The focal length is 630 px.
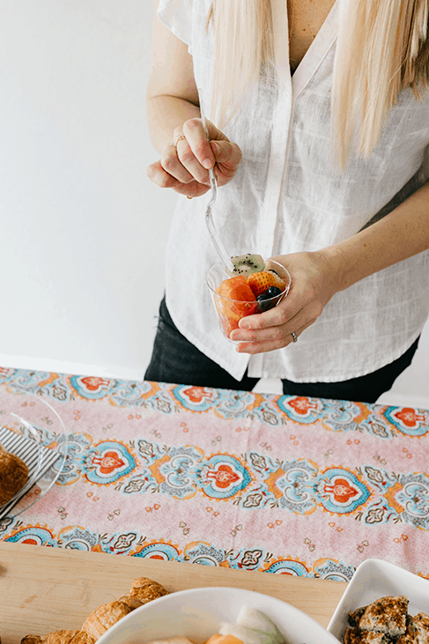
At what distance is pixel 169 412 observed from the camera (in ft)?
3.38

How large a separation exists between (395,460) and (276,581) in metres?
0.29

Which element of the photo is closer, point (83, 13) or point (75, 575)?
point (75, 575)

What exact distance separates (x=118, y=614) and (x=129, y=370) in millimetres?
1599

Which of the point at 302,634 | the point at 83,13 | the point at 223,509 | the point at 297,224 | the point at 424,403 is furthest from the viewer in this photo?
the point at 424,403

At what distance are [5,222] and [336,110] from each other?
129cm

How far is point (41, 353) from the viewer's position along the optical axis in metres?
2.24

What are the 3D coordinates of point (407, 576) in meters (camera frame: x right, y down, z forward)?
(0.22, 0.29, 0.72)

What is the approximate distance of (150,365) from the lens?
1314 mm

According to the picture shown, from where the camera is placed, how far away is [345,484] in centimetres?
92

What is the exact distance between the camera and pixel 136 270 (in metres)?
1.97

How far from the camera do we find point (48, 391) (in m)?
1.07

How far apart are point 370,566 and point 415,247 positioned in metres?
0.53

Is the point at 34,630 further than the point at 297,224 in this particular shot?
No

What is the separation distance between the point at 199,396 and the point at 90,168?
97 cm

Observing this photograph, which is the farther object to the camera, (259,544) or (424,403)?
(424,403)

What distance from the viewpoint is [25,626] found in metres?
0.72

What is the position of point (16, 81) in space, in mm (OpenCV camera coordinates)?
(-525, -637, 1670)

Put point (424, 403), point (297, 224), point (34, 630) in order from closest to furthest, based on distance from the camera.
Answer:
1. point (34, 630)
2. point (297, 224)
3. point (424, 403)

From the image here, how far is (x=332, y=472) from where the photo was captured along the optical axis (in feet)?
3.06

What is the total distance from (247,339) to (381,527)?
0.33 meters

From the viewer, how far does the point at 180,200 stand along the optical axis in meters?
1.29

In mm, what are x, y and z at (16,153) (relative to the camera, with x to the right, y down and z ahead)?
(-564, -479, 1793)
